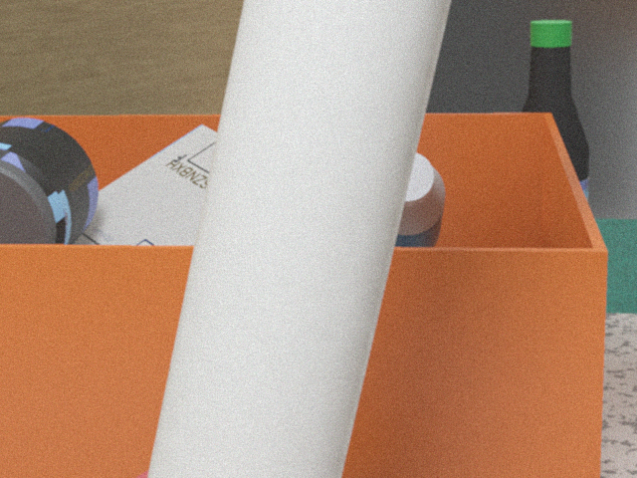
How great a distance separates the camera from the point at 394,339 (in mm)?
571

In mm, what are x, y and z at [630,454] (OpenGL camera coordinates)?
(183, -126, -767)

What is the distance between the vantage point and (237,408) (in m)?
0.36

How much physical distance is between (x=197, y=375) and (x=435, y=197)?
441 mm

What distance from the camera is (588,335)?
561 millimetres

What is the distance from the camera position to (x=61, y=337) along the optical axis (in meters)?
0.59

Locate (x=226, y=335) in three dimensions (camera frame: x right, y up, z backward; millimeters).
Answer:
(-26, -27, -363)

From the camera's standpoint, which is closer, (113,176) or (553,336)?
(553,336)

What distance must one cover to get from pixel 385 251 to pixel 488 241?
1.965ft

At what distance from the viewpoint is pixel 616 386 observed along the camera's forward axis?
877 mm

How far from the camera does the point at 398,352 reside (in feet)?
1.88

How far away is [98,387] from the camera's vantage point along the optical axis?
0.59m

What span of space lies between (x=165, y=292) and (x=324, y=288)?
0.23 metres

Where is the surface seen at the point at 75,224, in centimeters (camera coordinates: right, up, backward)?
(-14.2, 0.8, -76.2)

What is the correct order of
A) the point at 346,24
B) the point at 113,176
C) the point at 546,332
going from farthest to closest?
the point at 113,176
the point at 546,332
the point at 346,24

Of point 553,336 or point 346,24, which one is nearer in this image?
point 346,24

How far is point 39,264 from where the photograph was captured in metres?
0.58

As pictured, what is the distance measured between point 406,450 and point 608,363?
377mm

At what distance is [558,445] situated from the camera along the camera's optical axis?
574mm

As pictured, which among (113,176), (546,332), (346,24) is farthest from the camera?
(113,176)

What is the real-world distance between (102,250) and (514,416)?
0.20 meters
